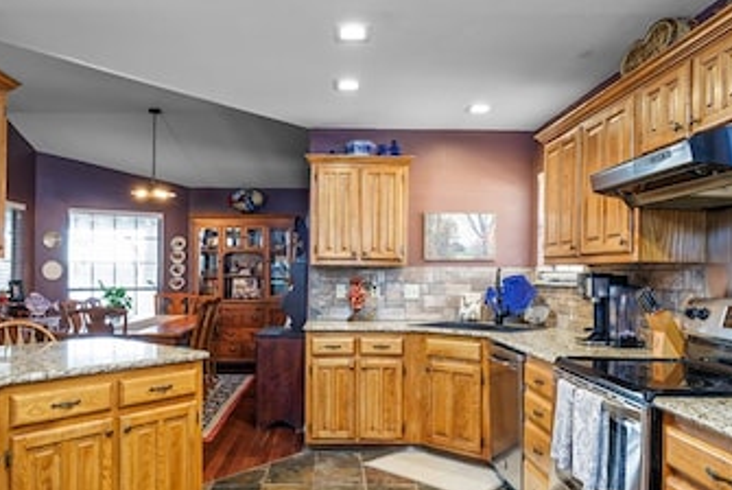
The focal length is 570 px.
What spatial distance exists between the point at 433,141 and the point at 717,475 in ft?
11.8

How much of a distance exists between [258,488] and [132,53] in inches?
103

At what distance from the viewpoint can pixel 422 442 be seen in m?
4.00

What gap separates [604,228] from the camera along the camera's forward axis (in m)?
3.12

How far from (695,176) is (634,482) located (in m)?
1.21

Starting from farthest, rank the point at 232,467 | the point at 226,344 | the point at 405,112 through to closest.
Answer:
the point at 226,344 → the point at 405,112 → the point at 232,467

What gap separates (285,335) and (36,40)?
2615mm

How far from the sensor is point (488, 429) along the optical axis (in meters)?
3.64

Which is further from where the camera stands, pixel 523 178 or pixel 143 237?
pixel 143 237

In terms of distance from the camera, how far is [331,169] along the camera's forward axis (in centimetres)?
443

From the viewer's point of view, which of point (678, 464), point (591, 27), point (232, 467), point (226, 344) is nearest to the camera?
point (678, 464)

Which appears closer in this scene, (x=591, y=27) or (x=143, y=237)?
(x=591, y=27)

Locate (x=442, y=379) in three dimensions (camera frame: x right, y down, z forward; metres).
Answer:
(0.52, 0.94, 3.91)

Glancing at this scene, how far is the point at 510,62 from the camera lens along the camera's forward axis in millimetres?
3358

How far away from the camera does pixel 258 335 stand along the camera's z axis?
14.7 ft

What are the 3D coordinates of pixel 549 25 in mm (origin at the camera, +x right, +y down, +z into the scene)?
(891, -1068, 2885)

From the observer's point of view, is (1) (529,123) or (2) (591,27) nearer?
(2) (591,27)

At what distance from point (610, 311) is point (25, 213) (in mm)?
6567

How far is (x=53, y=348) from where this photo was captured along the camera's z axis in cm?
268

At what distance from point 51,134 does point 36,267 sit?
5.42 ft

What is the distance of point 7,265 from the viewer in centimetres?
654

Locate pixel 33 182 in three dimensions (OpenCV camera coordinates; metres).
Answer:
(-4.17, -0.77, 6.95)

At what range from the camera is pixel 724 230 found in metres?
2.67
